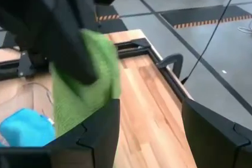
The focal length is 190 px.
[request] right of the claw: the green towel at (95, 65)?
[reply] No
